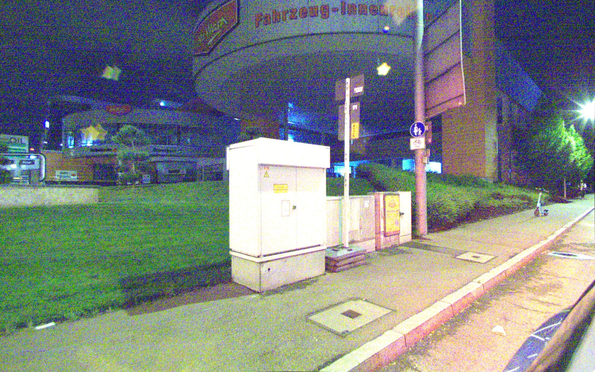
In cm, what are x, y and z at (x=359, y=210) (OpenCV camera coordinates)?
(128, 53, 599)

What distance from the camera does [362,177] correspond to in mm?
16190

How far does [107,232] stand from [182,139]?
58.3 meters

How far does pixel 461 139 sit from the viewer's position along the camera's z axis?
25152 millimetres

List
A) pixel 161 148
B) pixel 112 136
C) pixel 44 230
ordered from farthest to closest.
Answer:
pixel 161 148, pixel 112 136, pixel 44 230

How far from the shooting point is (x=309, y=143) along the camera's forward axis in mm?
4406

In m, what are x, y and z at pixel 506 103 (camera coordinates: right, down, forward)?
(24.32, -8.69, 35.13)

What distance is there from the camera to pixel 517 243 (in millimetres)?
7071

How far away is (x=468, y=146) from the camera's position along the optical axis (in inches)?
974

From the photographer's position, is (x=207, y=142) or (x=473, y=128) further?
(x=207, y=142)

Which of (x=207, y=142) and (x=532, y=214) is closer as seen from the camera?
(x=532, y=214)

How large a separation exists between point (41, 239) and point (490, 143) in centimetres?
2786

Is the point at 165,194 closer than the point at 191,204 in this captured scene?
No

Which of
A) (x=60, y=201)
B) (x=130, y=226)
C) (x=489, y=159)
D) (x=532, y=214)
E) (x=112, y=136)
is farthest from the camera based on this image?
(x=489, y=159)

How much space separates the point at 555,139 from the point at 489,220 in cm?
2440

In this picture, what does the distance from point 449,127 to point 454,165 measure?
10.2 ft

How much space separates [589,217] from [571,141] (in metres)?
18.6

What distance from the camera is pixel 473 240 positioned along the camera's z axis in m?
7.42

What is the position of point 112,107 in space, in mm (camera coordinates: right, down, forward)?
(-27942, -11057, 47374)

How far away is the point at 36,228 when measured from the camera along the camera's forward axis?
5009mm

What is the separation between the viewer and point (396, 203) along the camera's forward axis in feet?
22.6

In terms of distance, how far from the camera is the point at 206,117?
5157 centimetres

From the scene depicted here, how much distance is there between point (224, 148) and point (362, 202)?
163 feet
